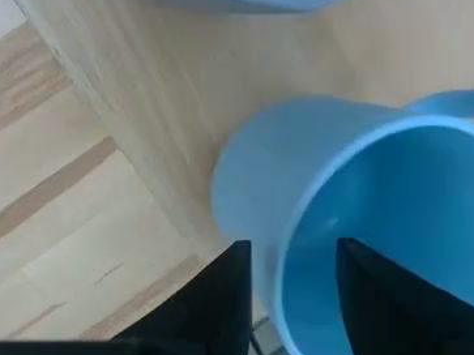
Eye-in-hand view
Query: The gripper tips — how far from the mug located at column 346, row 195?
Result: 8.9 cm.
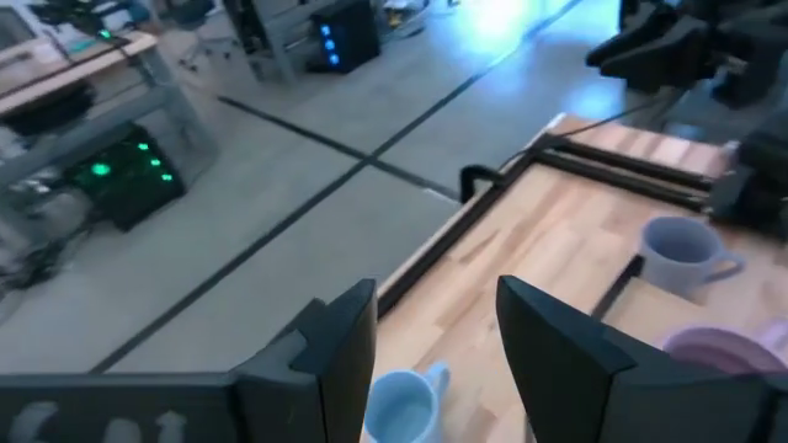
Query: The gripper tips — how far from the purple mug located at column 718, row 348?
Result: 28.2 cm.
